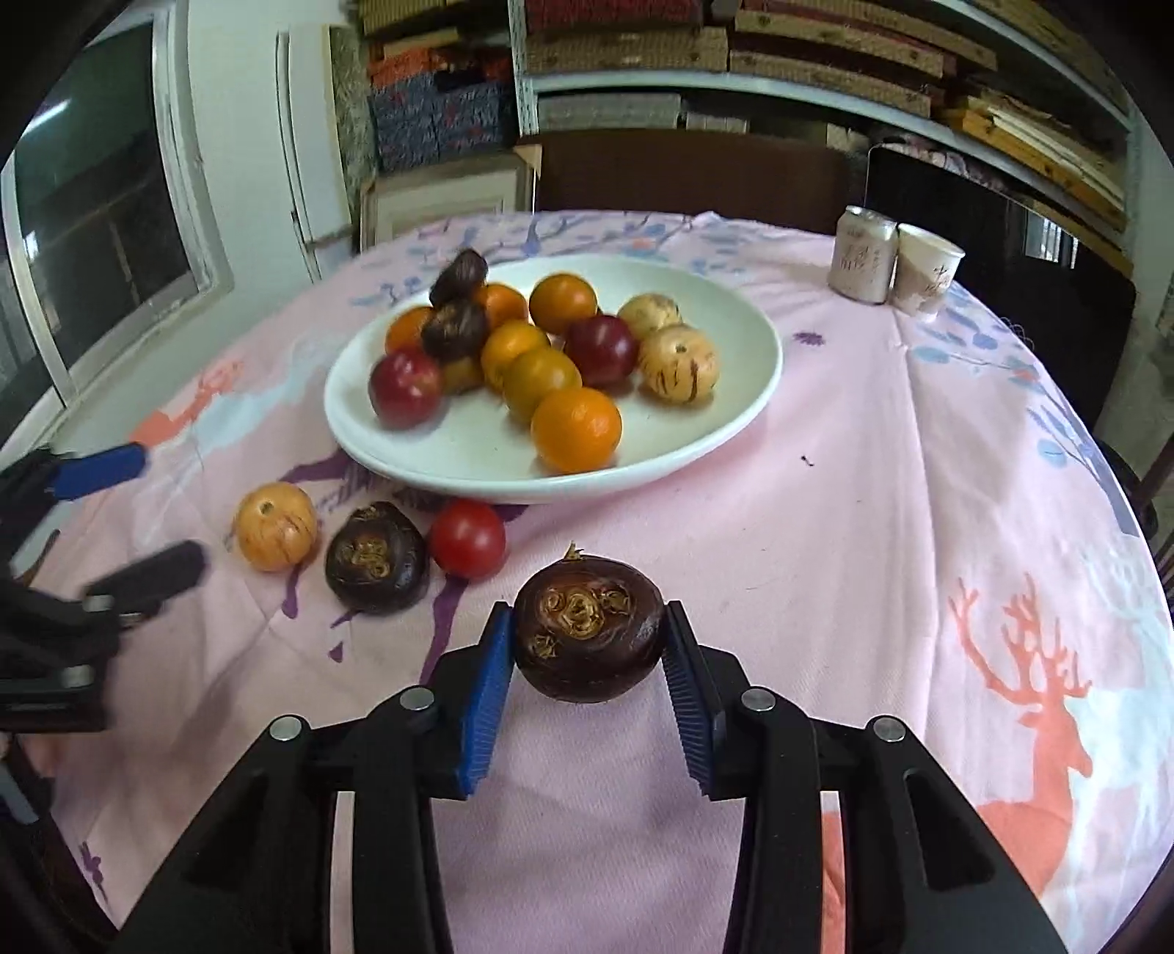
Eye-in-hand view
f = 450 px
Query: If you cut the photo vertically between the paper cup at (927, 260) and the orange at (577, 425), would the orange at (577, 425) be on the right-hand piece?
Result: No
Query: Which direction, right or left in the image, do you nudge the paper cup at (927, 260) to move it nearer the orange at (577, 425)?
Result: Left
